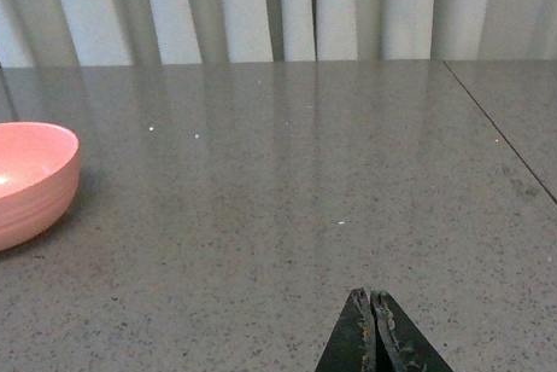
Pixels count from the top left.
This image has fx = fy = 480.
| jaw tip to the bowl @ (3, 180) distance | 0.379 m. |
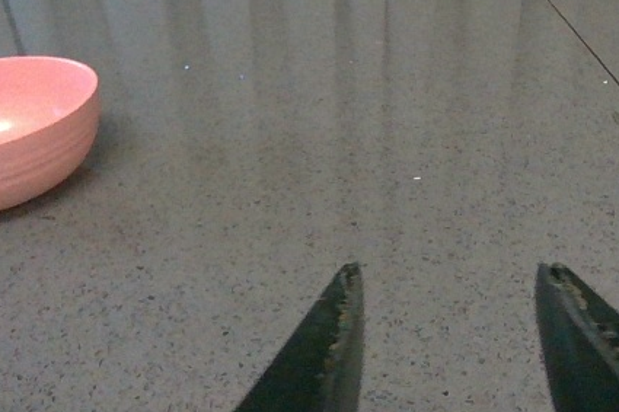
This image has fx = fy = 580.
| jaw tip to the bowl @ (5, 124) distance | 0.377 m. |
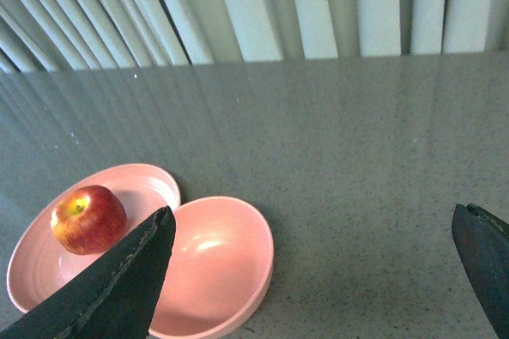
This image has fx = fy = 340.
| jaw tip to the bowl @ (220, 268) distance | 0.273 m. |
